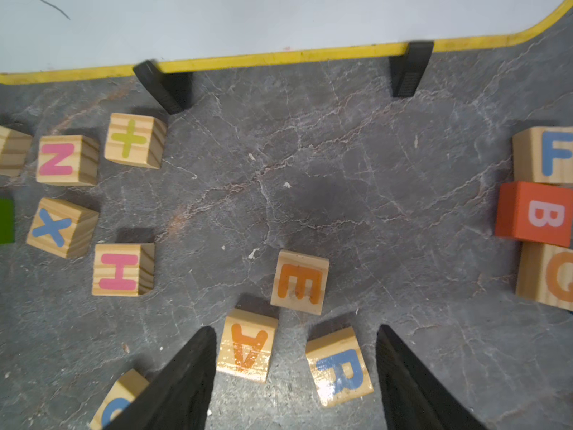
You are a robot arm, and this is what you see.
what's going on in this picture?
a gripper is held over a dark grey marbled surface scattered with lettered wooden blocks, with a yellow-edged white board along the top.

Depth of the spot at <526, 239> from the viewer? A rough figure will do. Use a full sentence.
The distance between the lens and the spot at <526, 239> is 0.13 m.

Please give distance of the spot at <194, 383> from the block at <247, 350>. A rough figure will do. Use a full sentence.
Measured in 3D, the distance from the spot at <194, 383> to the block at <247, 350> is 0.07 m.

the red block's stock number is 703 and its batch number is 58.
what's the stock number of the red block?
the red block's stock number is 703.

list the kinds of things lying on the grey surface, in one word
blocks

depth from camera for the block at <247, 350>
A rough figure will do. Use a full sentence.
The camera sees the block at <247, 350> at a depth of 0.14 m.

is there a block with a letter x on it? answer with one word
yes

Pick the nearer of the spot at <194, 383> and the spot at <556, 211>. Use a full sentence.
Of the spot at <194, 383> and the spot at <556, 211>, the one in front from the camera's view is the spot at <194, 383>.

